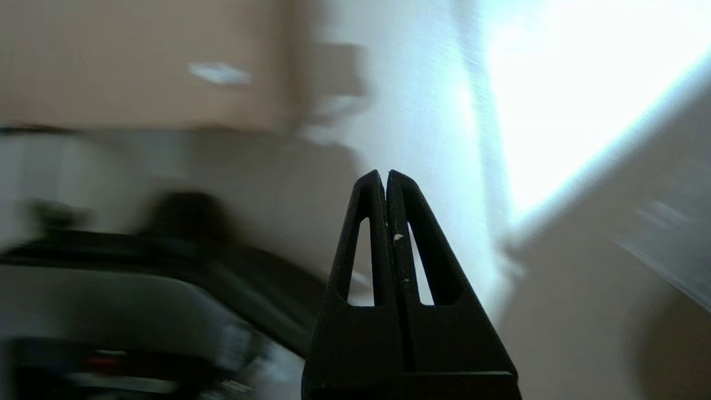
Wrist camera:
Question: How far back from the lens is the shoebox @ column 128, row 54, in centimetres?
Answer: 40.3cm or so.

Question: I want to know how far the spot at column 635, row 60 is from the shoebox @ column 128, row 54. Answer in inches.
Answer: I'd say 22.2in.

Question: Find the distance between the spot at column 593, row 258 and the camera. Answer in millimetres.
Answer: Roughly 561mm from the viewpoint.

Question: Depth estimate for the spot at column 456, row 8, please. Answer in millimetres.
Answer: About 473mm.

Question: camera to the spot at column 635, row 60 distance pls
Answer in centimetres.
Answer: It's roughly 46.4cm from the lens.

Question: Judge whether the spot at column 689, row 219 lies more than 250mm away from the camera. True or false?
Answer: True

